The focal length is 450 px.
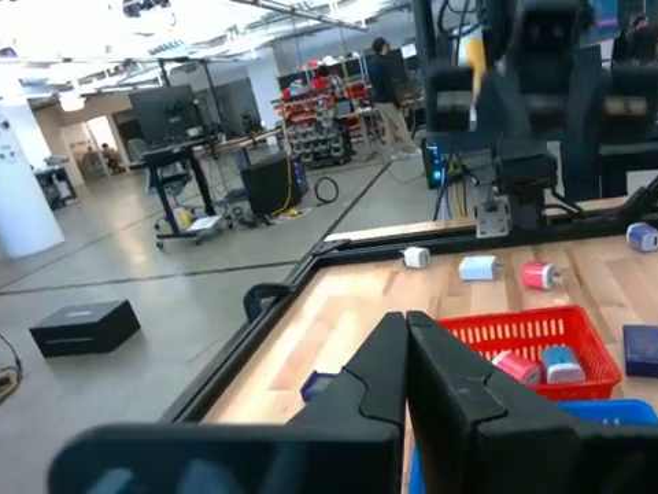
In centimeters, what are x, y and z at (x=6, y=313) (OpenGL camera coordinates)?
(-255.4, -52.9, -370.6)

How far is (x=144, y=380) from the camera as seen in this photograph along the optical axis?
7.432 ft

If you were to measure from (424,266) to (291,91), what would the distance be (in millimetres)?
4789

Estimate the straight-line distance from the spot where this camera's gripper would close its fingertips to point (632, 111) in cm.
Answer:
34.9

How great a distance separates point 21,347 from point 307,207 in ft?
8.432

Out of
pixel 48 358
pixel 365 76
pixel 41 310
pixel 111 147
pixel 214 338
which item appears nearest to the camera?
pixel 214 338

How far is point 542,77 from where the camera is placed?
1.142ft

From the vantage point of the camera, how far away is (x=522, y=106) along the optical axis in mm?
343

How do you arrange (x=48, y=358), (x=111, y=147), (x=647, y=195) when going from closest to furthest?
1. (x=647, y=195)
2. (x=48, y=358)
3. (x=111, y=147)

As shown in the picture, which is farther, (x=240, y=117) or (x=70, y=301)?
(x=240, y=117)

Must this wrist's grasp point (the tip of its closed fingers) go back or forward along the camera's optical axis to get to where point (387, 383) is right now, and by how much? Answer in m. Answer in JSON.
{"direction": "back", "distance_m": 0.040}

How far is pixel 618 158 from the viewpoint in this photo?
859 millimetres

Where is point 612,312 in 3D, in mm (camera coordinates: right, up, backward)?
(314, -72, -464)

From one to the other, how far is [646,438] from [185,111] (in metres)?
4.070

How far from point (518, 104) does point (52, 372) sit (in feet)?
9.673

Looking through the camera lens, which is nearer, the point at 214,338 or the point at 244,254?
the point at 214,338

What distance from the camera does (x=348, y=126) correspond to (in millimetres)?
5272

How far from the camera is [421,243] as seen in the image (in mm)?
754

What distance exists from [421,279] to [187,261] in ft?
11.420

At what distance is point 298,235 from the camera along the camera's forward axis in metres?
3.788

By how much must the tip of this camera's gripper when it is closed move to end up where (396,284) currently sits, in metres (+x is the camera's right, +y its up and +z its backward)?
(0.085, -0.037, -0.560)

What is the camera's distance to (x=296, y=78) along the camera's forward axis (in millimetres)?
5111

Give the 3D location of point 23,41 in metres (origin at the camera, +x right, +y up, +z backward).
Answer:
(-3.170, 2.141, -4.882)

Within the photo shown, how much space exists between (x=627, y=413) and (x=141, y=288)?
11.927 feet

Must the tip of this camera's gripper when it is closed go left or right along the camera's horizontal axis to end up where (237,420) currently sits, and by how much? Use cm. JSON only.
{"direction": "left", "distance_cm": 11.2}

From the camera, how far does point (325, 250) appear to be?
83.5 cm
